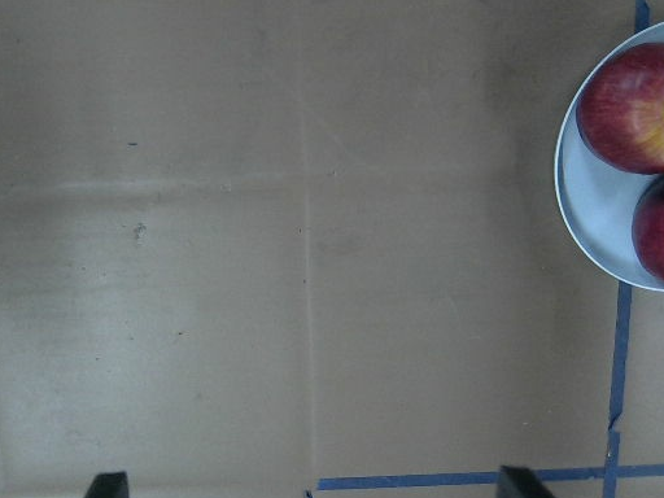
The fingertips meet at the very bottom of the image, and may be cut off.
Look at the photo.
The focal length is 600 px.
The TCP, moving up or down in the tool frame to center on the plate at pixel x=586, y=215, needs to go seventy millimetres up.
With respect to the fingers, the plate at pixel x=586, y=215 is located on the right.
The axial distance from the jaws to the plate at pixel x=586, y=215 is two hundred sixty-six millimetres.
